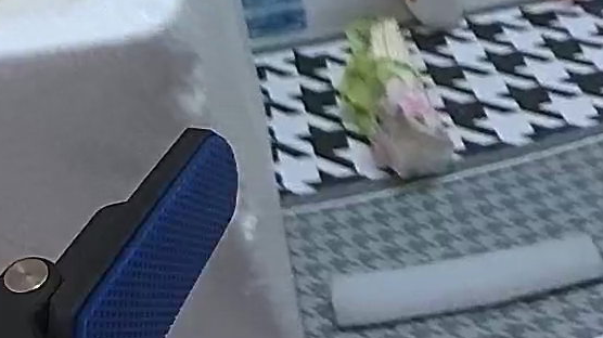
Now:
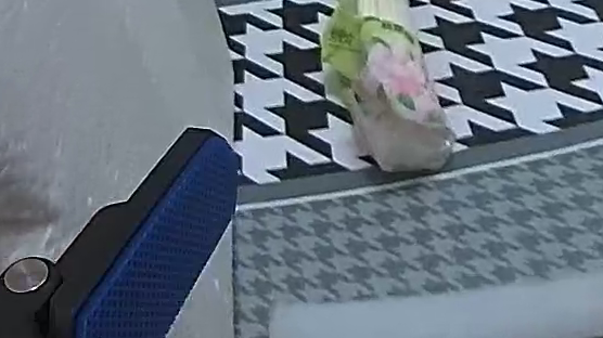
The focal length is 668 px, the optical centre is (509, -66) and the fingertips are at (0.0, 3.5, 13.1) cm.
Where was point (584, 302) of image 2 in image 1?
[565, 259]
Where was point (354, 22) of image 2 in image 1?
[368, 63]
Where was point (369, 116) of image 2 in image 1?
[389, 134]
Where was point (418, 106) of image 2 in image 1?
[428, 123]
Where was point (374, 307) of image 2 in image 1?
[408, 273]
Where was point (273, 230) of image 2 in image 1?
[316, 226]
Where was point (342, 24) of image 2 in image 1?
[356, 66]
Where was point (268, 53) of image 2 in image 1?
[290, 94]
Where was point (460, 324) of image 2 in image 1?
[474, 281]
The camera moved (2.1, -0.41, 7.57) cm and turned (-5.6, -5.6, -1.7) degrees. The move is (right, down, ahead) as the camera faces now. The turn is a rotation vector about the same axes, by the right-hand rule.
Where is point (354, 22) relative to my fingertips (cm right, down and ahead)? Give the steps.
Match in image 1: (368, 63)
Lens distortion: small
Without the rotation = (368, 63) rotated by (5.6, 5.6, 1.7) degrees = (434, -8)
Disparity in x = 434 − 354 = 80 px
Pixels from centre = 434 − 509 = -75 px
Depth = (focal length × move right − pixels from centre × move ahead) ÷ disparity = (668 × 2.1 − (-75) × 7.57) ÷ 80 = (1402.8 − (-567.75)) ÷ 80 = 1970.55 ÷ 80 = 24.6 cm
Right of the camera ≈ -5.9 cm
Down from the camera ≈ 3.3 cm
From the fingertips = (right, down, depth) − fingertips = (-5.9, 3.3, 24.6) − (0.0, 3.5, 13.1) = (-5.9, -0.2, 11.5) cm
Would the fingertips close on that exact spot? no
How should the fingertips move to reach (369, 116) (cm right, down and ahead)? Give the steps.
Match in image 1: (389, 134)
Lens distortion: small
Without the rotation = (389, 134) rotated by (5.6, 5.6, 1.7) degrees = (453, 60)
Disparity in x = 453 − 369 = 84 px
Pixels from centre = 453 − 509 = -56 px
Depth = (focal length × move right − pixels from centre × move ahead) ÷ disparity = (668 × 2.1 − (-56) × 7.57) ÷ 84 = (1402.8 − (-423.92)) ÷ 84 = 1826.72 ÷ 84 = 21.7 cm
Right of the camera ≈ -4.8 cm
Down from the camera ≈ 6.2 cm
From the fingertips = (right, down, depth) − fingertips = (-4.8, 6.2, 21.7) − (0.0, 3.5, 13.1) = (-4.8, 2.7, 8.6) cm
Would the fingertips close on that exact spot? no
